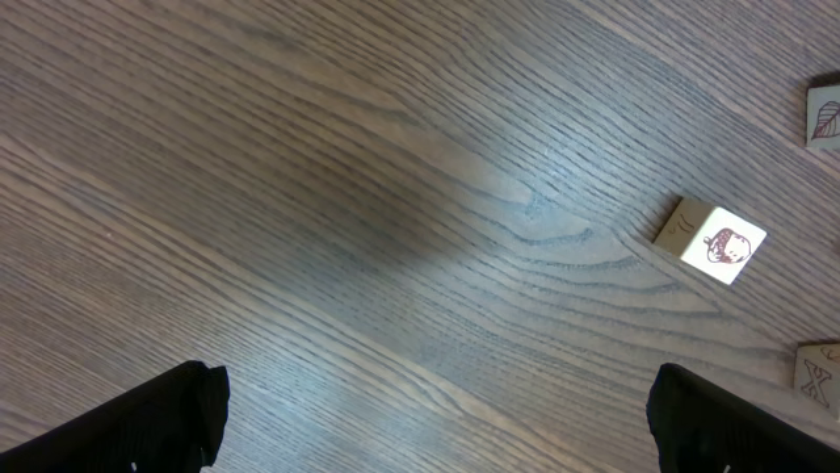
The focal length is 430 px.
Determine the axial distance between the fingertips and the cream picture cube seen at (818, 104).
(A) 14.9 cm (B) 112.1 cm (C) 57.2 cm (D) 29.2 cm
A
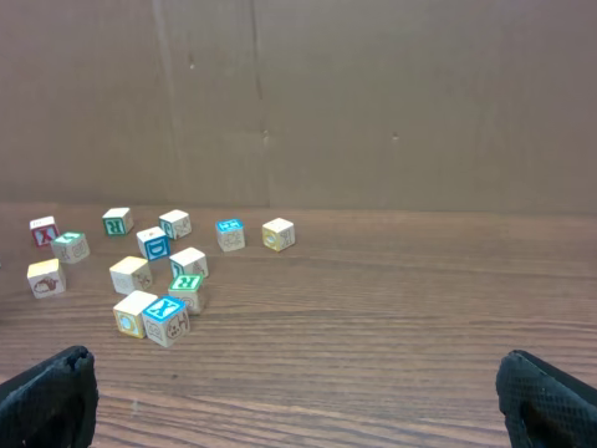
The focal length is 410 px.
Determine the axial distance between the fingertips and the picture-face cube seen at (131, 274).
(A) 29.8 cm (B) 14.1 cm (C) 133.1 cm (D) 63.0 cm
A
